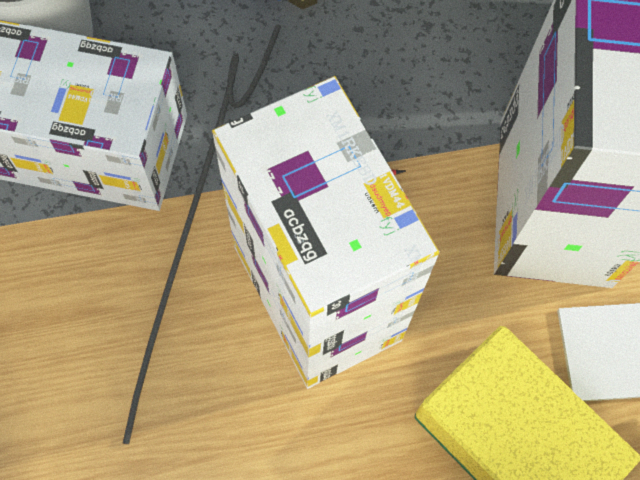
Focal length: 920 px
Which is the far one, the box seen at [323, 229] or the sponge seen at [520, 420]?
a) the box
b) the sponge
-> b) the sponge
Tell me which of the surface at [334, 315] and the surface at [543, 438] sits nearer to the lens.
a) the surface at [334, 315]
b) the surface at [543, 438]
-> a) the surface at [334, 315]
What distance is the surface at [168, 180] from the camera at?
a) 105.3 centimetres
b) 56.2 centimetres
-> b) 56.2 centimetres
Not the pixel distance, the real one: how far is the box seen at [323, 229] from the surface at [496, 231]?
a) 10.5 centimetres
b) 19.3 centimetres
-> b) 19.3 centimetres
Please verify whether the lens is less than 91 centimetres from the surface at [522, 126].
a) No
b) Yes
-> b) Yes
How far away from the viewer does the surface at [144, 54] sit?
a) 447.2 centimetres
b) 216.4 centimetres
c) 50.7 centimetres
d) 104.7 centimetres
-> c) 50.7 centimetres
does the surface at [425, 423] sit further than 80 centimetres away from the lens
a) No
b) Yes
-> a) No
